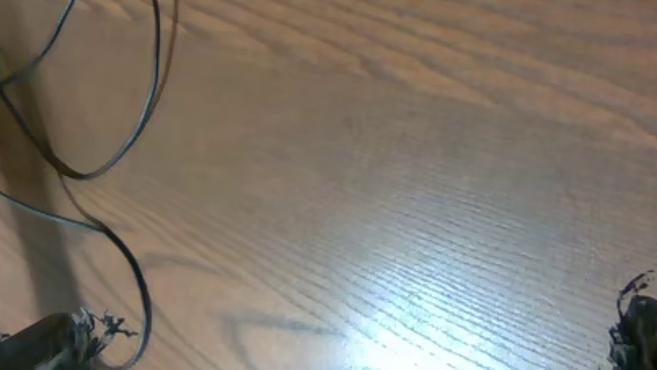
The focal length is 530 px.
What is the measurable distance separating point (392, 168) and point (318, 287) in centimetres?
10.4

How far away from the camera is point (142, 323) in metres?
0.481

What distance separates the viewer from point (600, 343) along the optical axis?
30.0 centimetres

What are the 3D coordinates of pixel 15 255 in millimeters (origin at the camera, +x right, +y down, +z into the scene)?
(-336, 75, 573)

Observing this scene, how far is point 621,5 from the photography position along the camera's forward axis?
0.950 ft

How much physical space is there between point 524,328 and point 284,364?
7.14 inches

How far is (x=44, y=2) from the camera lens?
540 millimetres

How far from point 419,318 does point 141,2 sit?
0.363 meters

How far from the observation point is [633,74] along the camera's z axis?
288 mm

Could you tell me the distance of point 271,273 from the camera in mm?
410

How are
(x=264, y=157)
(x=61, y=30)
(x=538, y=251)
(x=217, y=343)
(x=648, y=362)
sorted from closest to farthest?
(x=648, y=362)
(x=538, y=251)
(x=264, y=157)
(x=217, y=343)
(x=61, y=30)

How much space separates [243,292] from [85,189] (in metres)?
0.207

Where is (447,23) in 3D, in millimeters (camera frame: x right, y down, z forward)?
(77, -105, 338)

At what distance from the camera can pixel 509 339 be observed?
325mm

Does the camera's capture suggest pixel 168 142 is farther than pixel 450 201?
Yes

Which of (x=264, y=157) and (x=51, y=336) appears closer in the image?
(x=51, y=336)

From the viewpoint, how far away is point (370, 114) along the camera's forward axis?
0.367 metres

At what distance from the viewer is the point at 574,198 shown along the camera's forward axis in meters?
0.305

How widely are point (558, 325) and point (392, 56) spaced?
0.654 ft

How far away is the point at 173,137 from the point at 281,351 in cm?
20.0

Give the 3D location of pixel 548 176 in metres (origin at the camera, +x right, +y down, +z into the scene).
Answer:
(0.131, -0.005, 0.312)

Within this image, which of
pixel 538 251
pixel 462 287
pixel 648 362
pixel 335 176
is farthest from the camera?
pixel 335 176

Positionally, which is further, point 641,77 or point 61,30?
point 61,30
